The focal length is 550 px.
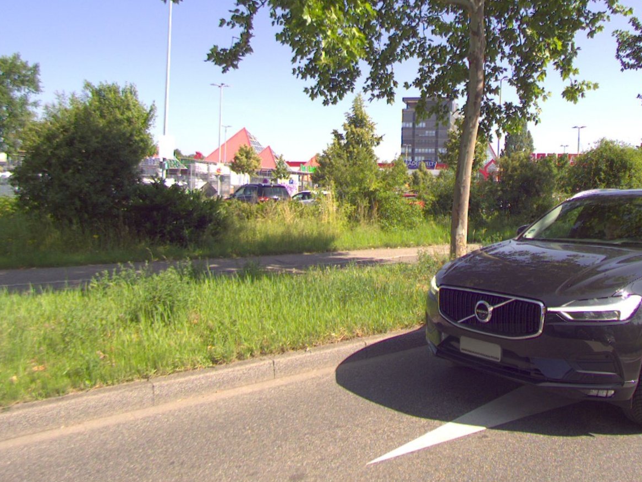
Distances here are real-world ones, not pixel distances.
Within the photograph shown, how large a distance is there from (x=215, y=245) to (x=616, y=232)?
971cm

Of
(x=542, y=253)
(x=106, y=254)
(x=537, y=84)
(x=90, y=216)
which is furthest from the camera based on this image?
(x=90, y=216)

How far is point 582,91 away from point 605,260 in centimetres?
786

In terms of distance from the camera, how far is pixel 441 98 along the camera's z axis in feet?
40.3

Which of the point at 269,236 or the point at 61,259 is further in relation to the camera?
the point at 269,236

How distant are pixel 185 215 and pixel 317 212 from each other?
4728 mm

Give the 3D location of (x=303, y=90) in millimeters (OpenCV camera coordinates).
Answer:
(-316, -2725, 10150)

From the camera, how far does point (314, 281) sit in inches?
272

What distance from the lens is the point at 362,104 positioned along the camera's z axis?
26.6 meters

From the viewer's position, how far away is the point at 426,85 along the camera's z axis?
479 inches

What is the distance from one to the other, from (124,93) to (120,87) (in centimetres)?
40

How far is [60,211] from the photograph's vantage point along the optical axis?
42.0ft

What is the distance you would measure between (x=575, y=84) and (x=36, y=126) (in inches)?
475

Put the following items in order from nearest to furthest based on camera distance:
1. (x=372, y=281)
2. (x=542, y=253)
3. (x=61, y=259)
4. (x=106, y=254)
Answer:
(x=542, y=253) < (x=372, y=281) < (x=61, y=259) < (x=106, y=254)

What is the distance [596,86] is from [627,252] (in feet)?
24.6

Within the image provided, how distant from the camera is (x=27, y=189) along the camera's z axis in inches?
509

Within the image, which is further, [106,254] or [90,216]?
[90,216]

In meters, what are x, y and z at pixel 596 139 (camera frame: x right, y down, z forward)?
(13.41, -4.73, 25.28)

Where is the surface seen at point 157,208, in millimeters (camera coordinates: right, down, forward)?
(-4008, -787, 13907)

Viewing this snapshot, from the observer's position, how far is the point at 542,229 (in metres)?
5.27

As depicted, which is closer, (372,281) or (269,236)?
(372,281)

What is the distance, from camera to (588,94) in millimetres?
10225

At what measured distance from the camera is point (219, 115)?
198ft
